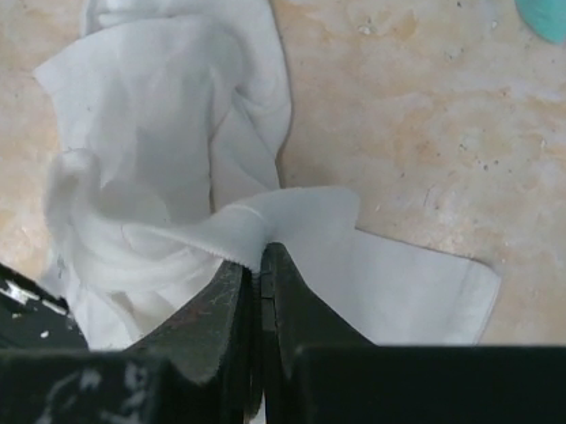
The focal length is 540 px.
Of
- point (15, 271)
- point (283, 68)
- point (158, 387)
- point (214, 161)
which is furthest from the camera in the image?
point (15, 271)

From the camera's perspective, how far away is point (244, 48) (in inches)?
14.26

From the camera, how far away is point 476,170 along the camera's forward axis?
1.165 ft

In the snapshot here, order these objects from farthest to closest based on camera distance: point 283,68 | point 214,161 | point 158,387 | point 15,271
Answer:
point 15,271 > point 283,68 > point 214,161 > point 158,387

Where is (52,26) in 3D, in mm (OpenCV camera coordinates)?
(-168, -135, 376)

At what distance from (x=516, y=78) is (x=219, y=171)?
20.4 centimetres

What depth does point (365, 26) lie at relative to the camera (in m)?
0.353

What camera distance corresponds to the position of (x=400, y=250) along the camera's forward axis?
0.365 meters

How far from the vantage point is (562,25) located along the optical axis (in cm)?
32.6

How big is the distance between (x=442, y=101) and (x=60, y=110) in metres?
0.266

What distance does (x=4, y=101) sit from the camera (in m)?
0.384

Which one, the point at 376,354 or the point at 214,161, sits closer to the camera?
the point at 376,354

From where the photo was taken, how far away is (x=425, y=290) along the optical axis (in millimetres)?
366

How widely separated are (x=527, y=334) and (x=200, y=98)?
265 millimetres

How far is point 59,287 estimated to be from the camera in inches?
15.44

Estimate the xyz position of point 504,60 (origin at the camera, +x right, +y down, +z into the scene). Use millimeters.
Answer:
(146, -100, 347)

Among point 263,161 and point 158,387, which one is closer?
point 158,387

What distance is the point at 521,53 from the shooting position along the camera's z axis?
34.5cm

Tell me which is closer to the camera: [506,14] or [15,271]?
[506,14]

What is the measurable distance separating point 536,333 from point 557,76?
0.171 metres

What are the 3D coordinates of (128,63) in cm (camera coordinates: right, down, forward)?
(-10.1, -9.7, 34.0)

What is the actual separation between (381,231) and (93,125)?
21.0cm

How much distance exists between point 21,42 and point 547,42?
368mm
